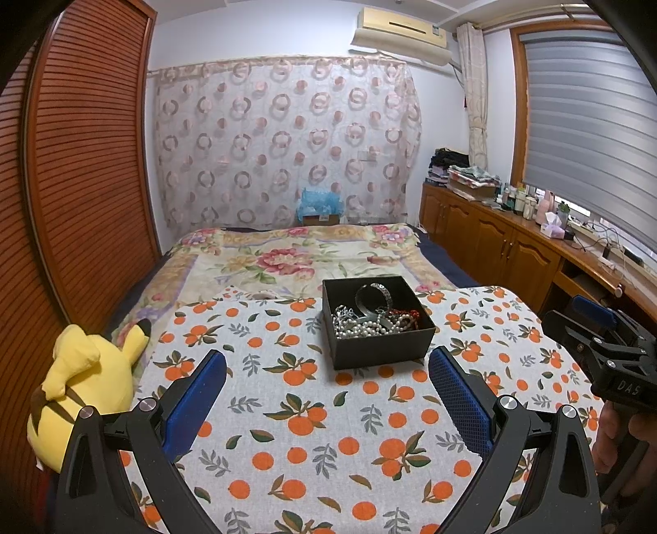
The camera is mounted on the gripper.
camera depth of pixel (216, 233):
1.35m.
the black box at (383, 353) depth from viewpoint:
0.30m.
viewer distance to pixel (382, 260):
1.19m.
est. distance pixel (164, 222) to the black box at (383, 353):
2.33m.
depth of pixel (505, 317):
0.39m.
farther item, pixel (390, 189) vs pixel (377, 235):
Pixel (390, 189).
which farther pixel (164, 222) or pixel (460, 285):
Pixel (164, 222).
